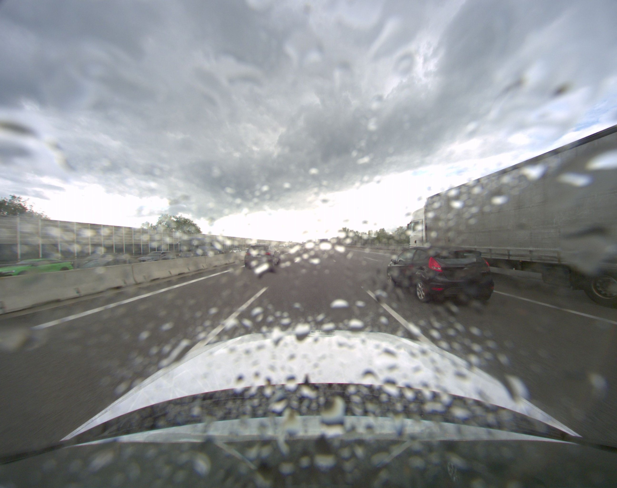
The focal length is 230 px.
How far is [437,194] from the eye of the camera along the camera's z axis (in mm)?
12051

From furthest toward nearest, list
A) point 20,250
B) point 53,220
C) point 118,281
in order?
point 53,220 > point 20,250 > point 118,281

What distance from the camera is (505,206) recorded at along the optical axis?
25.6 feet

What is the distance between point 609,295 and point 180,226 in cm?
8800

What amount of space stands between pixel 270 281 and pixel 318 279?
2.03 metres

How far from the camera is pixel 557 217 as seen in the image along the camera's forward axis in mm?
6161

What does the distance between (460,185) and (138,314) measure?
12.2m

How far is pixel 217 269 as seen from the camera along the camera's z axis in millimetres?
15233

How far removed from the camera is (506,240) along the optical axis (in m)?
7.82

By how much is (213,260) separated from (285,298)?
38.4ft

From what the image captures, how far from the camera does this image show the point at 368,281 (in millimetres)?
9198

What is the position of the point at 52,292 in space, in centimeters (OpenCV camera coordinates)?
(-708, 134, 628)

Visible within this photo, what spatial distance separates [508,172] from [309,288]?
7.69 m

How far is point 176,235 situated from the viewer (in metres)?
55.5

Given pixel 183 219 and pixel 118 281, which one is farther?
pixel 183 219

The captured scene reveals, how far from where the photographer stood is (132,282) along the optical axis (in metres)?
8.89

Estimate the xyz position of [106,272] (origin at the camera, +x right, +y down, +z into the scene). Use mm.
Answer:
(-7160, 1011, 7990)

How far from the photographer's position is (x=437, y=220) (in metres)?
12.1

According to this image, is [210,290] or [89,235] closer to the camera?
[210,290]

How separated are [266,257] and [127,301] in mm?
7135

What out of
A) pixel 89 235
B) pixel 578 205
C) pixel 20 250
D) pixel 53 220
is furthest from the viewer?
pixel 89 235

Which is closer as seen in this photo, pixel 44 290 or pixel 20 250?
pixel 44 290

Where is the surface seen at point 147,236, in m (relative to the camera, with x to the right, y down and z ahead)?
(-33.02, -1.16, 46.06)
